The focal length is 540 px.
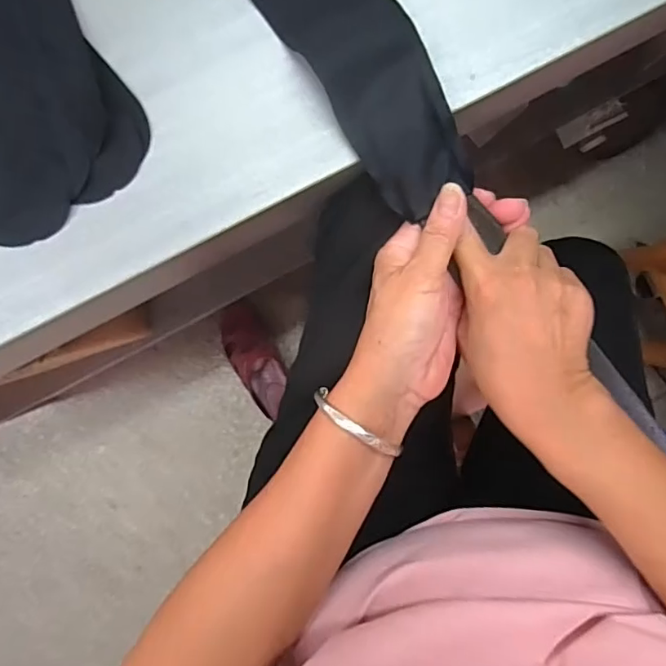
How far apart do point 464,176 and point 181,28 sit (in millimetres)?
199

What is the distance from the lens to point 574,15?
0.320 meters

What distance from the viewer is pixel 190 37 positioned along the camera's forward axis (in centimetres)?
32.9

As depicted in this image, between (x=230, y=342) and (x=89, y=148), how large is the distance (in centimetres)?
73.2

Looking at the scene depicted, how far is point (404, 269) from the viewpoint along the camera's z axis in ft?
1.026

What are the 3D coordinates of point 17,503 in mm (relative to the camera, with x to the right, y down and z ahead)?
(-587, 313, 1120)

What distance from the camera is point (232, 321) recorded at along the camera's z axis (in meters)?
1.074

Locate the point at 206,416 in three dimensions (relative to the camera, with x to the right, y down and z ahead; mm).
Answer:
(-239, 157, 1099)

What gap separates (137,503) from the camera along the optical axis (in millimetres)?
1124

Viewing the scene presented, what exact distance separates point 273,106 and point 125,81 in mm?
90

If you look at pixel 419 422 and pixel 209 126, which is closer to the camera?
pixel 209 126

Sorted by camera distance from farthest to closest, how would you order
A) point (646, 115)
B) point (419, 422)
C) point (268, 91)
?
point (646, 115), point (419, 422), point (268, 91)

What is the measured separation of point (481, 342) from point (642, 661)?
7.03 inches

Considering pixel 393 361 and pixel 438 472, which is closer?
pixel 393 361

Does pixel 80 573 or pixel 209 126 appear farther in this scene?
pixel 80 573

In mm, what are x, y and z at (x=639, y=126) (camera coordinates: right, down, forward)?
(619, -417, 991)

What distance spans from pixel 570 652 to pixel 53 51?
1.475 ft

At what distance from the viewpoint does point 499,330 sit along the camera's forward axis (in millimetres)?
307

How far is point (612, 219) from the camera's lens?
3.366 feet

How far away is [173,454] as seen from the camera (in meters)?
1.114

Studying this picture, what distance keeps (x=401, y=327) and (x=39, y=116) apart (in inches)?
9.73

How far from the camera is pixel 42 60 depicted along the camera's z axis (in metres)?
0.326

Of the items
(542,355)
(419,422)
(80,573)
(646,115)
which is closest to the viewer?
(542,355)
